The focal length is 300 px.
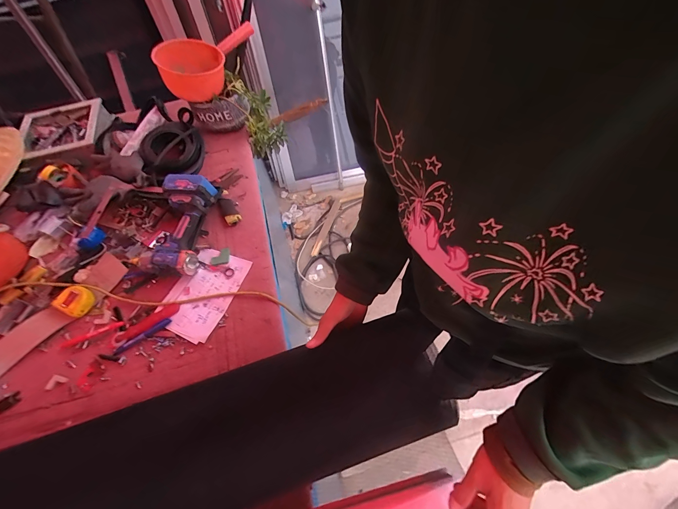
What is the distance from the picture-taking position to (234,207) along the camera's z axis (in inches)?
32.81

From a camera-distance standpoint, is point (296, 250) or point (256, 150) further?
point (296, 250)

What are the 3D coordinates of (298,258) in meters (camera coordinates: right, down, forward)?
(-0.208, 0.020, 1.562)

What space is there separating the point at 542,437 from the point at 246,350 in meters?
0.518

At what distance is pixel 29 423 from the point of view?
1.959 ft

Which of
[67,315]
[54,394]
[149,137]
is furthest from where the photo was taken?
[149,137]

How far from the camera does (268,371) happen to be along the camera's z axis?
52.4 cm

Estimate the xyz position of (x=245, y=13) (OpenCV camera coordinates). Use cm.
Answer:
(-33.4, -86.0, 107.5)

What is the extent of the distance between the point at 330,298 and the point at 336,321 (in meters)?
0.946

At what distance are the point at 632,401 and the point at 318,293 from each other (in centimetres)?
123.1

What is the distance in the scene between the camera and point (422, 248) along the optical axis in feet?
0.983

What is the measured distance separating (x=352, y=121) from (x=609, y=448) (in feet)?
1.438

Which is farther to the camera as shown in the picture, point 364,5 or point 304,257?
point 304,257

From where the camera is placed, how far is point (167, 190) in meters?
0.764

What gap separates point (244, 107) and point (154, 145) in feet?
0.944

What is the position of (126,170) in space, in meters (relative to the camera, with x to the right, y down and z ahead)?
(-0.592, -0.234, 0.840)

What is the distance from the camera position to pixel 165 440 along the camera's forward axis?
449 millimetres

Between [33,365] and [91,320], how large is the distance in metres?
0.130

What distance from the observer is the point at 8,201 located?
865 millimetres

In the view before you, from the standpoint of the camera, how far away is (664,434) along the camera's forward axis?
10.16 inches

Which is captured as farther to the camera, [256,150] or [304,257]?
[304,257]

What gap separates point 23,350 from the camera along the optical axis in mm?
664

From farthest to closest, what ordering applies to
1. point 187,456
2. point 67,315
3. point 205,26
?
point 205,26 → point 67,315 → point 187,456
